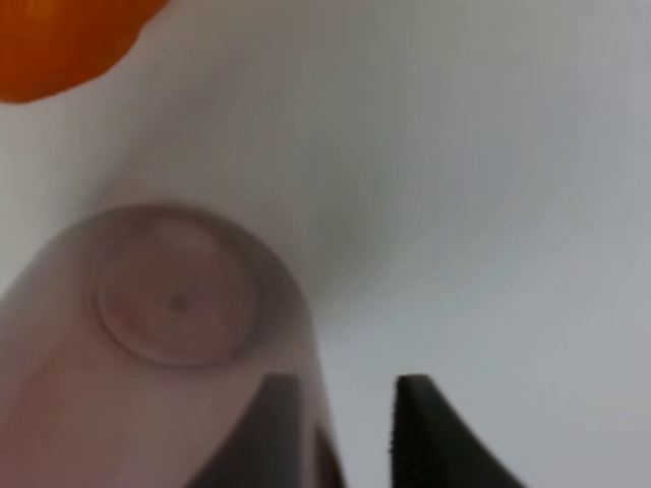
<question>how much farther is pixel x=480, y=390 compared to pixel x=559, y=81
[inches] A rough figure will do.</question>
<answer>2</answer>
<question>Looking at this photo, what's the depth of pixel x=539, y=239, in inches? A rough figure will do.</question>
<answer>7</answer>
<question>Please report the distance between the lens and pixel x=235, y=224. [inches] A rough figure will do.</question>
<answer>7</answer>
<question>Tell me the distance between the camera and pixel x=55, y=255. [inches] A rough figure will do.</question>
<answer>7</answer>
<question>From this vantage point, how far off is pixel x=604, y=168, in inches? A rough figure will do.</question>
<answer>6</answer>
<question>What's the z-distance of pixel x=296, y=251 from the camera, in inches? A rough figure will do.</question>
<answer>7</answer>
